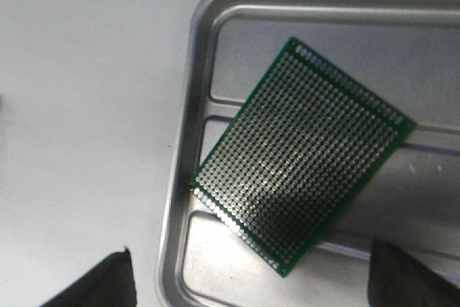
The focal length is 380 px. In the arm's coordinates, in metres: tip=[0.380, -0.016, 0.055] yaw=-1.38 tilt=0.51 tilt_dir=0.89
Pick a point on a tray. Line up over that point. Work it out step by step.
Tray: at (420, 51)
Where the gripper would land: (289, 250)
Error right in the picture ≈ 0.051 m
Error up in the picture ≈ 0.076 m
Picture right, in the arm's axes = (cos(yaw), sin(yaw)) = (cos(-1.38), sin(-1.38)) = (0.190, -0.982)
Picture up, in the arm's axes = (-sin(yaw), cos(yaw)) = (0.982, 0.190)
Move = error right × picture right + error up × picture up = 0.051 × (0.190, -0.982) + 0.076 × (0.982, 0.190) = (0.084, -0.036) m
Goal = tip + move = (0.380, -0.016) + (0.084, -0.036) = (0.464, -0.052) m
Length of the move = √(0.084² + (-0.036)²) = 0.091 m
Already lined up (within 0.02 m)? 0.091 ≥ 0.02, so no
